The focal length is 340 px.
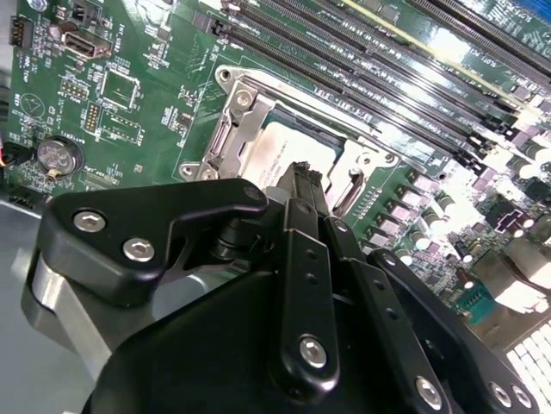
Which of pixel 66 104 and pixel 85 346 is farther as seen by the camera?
pixel 66 104

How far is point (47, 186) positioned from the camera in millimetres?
199

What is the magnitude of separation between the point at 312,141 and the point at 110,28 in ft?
0.352

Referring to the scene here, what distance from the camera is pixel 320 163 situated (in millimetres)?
176

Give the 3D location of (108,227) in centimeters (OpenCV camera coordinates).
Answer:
(-3.7, 0.5, 7.5)

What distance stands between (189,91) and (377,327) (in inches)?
5.47

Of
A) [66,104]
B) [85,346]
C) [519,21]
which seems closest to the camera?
[85,346]

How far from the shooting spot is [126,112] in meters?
0.174

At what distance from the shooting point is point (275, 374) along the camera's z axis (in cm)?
6.3

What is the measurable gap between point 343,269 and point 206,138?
109 millimetres

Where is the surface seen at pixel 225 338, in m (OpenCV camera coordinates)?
(-0.010, 0.027, 0.068)

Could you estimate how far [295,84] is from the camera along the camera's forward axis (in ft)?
0.532

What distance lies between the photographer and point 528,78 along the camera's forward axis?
0.518 ft

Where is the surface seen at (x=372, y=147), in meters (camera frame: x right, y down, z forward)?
(0.051, -0.029, 0.176)

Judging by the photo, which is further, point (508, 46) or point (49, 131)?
point (49, 131)

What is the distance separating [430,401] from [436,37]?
147 mm

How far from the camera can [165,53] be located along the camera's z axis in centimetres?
15.9

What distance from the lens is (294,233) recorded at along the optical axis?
0.102 metres

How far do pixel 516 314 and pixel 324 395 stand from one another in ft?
0.654

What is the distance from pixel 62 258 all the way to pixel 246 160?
0.381 ft

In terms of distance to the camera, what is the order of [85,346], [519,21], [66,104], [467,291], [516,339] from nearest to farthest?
1. [85,346]
2. [519,21]
3. [66,104]
4. [516,339]
5. [467,291]

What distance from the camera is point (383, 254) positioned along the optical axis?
0.126 meters

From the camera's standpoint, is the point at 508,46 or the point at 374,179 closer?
the point at 508,46
